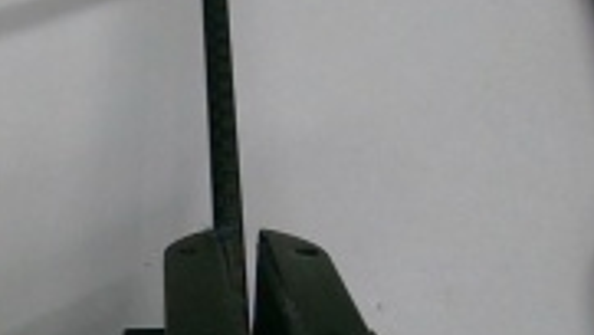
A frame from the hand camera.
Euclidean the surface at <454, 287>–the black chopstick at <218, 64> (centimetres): 7.1
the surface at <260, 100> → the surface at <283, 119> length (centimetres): 0.8
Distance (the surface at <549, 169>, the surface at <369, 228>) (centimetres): 5.5
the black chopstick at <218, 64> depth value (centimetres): 14.5
